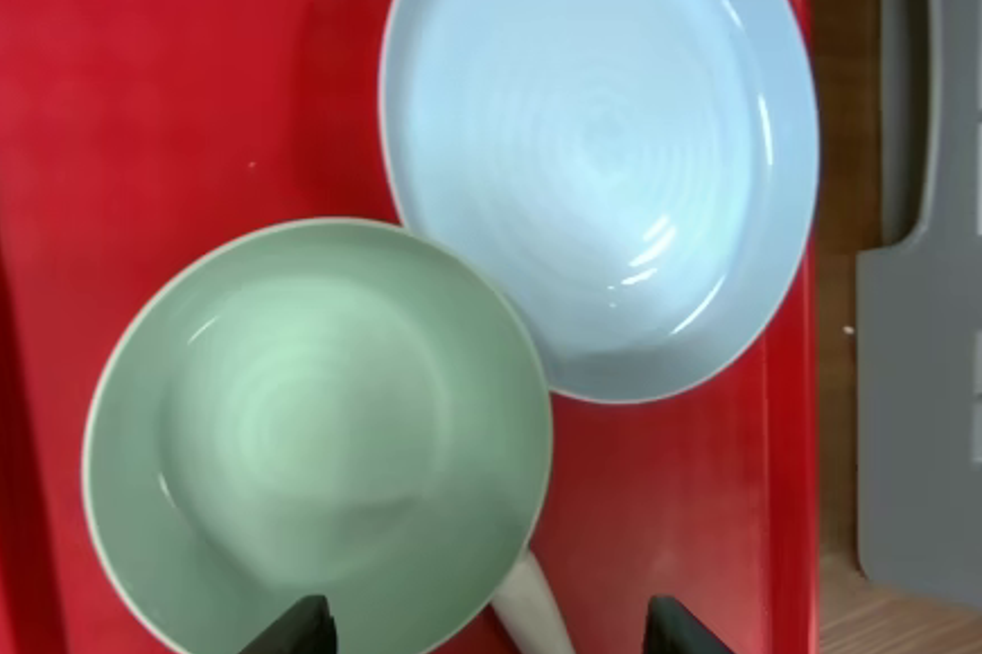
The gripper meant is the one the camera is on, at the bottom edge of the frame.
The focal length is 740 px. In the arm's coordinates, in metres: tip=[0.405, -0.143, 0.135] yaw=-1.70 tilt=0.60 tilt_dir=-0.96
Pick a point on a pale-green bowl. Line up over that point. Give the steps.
Pale-green bowl: at (317, 440)
Spot straight below the gripper: (281, 458)
Gap right in the picture: about 0.011 m
Gap up in the picture: about 0.004 m
Picture right, in the arm's axes = (cos(yaw), sin(yaw)) = (cos(-1.70), sin(-1.70)) = (-0.129, -0.992)
Picture up, in the arm's axes = (-sin(yaw), cos(yaw)) = (0.992, -0.129)
Move = gap right * picture right + gap up * picture up = 0.011 * (-0.129, -0.992) + 0.004 * (0.992, -0.129) = (0.003, -0.011) m
Goal = tip + move = (0.405, -0.143) + (0.003, -0.011) = (0.408, -0.154) m
Length of the move = sqrt(0.003^2 + (-0.011)^2) = 0.011 m
Lined up to begin with (within 0.02 m)? 0.011 < 0.02, so yes
